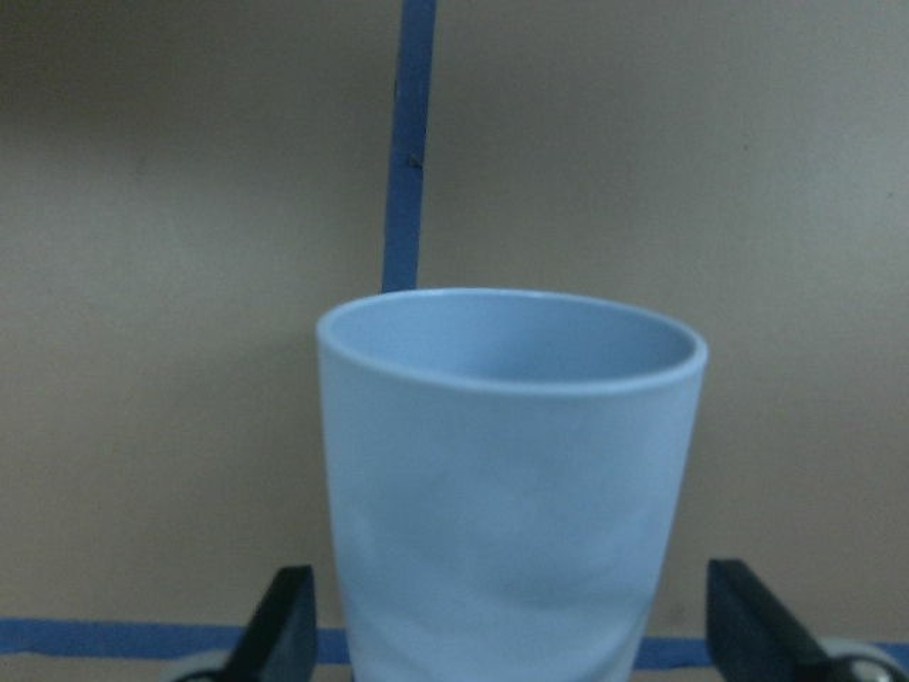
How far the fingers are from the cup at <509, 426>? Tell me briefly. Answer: Close to 5.2 centimetres.
